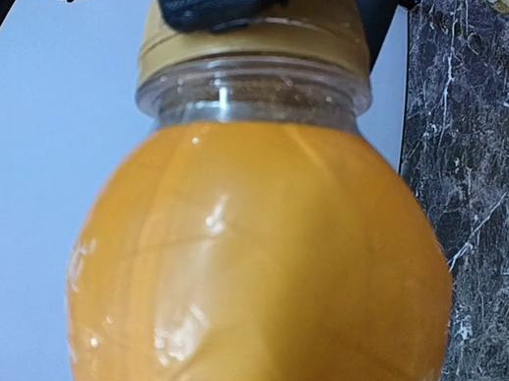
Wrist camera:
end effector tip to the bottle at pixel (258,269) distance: 6 centimeters
